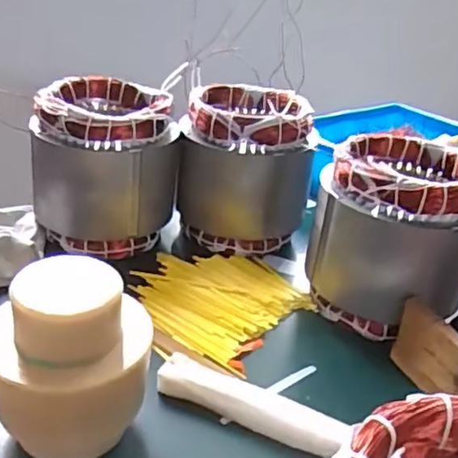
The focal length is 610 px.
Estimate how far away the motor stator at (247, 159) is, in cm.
72.9
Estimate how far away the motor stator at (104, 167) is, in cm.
69.1
